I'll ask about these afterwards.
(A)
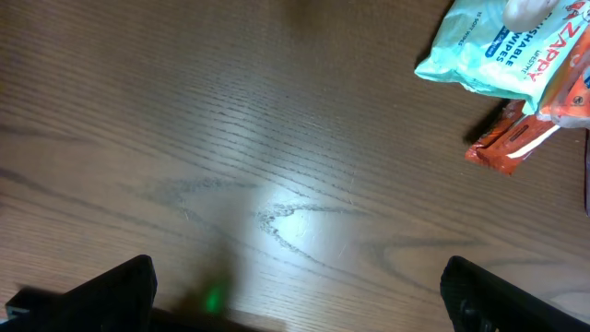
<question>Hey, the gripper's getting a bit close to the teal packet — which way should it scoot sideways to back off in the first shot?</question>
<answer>left</answer>
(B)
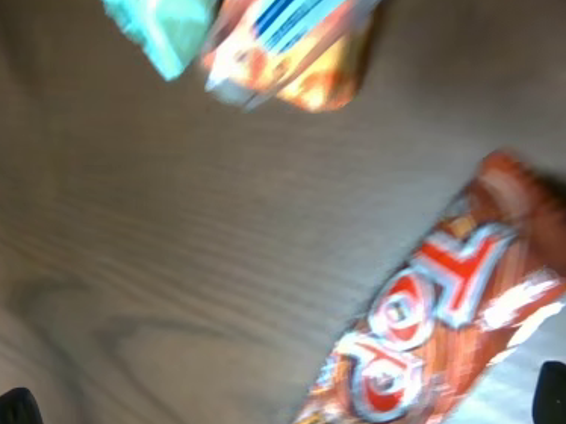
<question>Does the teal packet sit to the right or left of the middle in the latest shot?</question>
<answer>left</answer>
